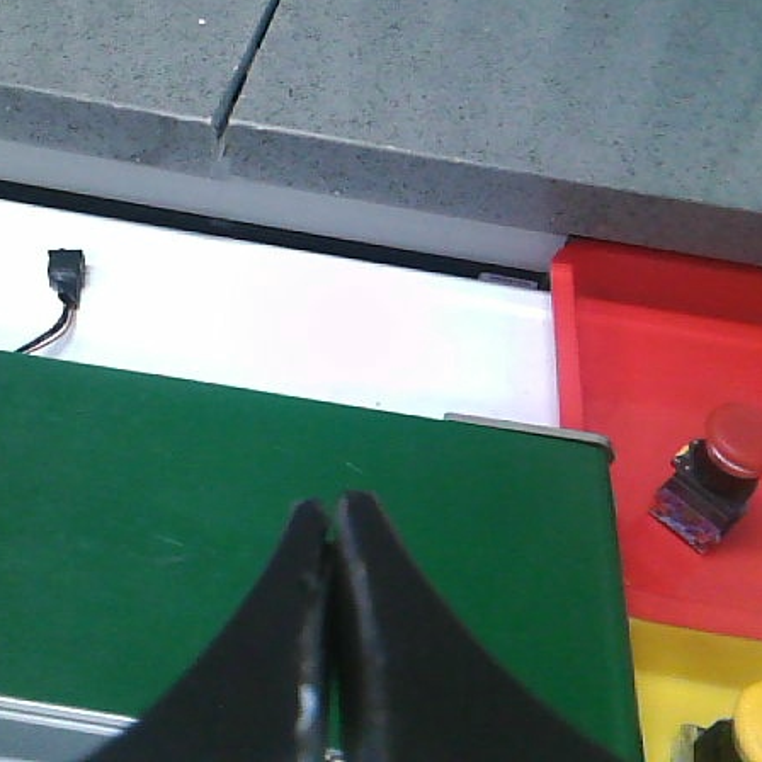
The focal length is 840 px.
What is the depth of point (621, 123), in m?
0.521
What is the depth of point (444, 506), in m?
0.356
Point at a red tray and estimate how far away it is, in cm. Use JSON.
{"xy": [669, 337], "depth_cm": 53.1}
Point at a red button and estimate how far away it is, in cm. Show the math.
Position in the image: (749, 443)
Edges: (749, 405), (749, 477)
Span in the image = 477 - 405 = 72 px
Real span ≈ 3.5 cm
Distance from the camera = focal length * real span / span in the image = 840 * 3.5 / 72 = 40.8 cm
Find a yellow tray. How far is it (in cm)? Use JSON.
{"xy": [693, 676], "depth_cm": 38.0}
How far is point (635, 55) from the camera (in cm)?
58.3
